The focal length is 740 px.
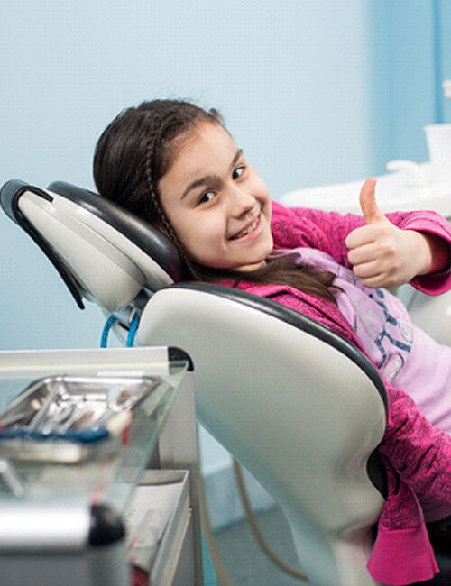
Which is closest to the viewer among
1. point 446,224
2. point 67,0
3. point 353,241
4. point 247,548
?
point 353,241

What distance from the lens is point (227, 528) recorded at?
6.72 feet

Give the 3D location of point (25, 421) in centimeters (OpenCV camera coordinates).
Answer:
(-18, 12, 67)

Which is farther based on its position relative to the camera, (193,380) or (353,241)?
(353,241)

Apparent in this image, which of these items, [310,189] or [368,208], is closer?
[368,208]

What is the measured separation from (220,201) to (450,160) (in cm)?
99

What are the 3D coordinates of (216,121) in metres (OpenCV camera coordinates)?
(-0.01, -0.25, 1.08)

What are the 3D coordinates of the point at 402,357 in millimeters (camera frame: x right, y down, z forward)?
(267, 97, 1115)

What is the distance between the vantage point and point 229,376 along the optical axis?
0.85 meters

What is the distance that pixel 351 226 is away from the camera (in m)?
1.27

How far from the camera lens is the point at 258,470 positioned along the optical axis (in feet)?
3.24

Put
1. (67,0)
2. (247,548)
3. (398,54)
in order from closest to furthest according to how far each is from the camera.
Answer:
(67,0) < (247,548) < (398,54)

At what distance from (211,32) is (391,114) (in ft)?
2.80

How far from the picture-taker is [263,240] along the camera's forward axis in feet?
3.54

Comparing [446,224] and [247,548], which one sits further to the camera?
[247,548]

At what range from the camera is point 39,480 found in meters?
0.54

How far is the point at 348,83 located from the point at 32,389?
6.12 ft

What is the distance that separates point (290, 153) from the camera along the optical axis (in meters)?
2.12

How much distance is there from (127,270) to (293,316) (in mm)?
246

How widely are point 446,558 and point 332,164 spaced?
1.49m

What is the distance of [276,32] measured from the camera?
204 cm

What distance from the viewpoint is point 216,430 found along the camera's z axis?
39.6 inches

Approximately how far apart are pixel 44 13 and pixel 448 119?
4.46 feet
